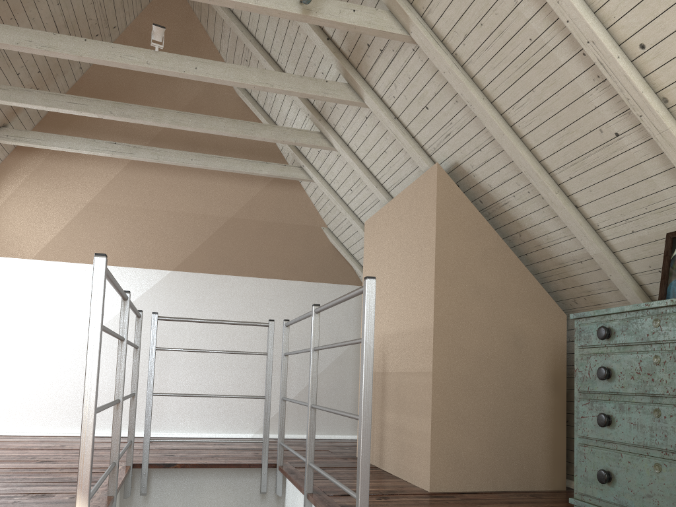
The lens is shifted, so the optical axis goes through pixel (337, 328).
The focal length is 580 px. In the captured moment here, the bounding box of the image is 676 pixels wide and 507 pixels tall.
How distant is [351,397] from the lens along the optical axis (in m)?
4.87

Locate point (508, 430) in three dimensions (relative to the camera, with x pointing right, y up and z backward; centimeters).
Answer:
(81, -48, -276)

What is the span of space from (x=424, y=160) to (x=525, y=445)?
147 cm

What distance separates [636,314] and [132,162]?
11.4 feet

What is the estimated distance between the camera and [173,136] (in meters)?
4.04

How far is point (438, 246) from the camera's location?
2732 mm

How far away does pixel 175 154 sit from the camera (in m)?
3.83

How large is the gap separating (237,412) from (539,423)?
2.55 metres

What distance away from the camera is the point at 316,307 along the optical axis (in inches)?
102

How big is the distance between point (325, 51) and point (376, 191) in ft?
2.91

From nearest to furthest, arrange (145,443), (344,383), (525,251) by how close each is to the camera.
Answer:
(525,251) < (145,443) < (344,383)

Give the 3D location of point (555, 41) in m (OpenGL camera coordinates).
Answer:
(0.71, 0.94, -1.91)

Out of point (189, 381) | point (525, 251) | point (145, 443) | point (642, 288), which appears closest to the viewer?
point (642, 288)

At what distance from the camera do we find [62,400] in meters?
4.30

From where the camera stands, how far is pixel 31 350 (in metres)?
4.27

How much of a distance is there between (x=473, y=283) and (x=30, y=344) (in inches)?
130

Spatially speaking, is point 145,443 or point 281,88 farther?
point 145,443

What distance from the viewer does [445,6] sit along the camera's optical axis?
2.14 metres

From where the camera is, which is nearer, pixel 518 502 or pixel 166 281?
pixel 518 502

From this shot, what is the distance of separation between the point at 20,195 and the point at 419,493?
11.2 ft

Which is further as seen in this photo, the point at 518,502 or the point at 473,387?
the point at 473,387

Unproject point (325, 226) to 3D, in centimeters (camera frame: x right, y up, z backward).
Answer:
(-10, 82, -461)

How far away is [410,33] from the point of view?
2.31 metres
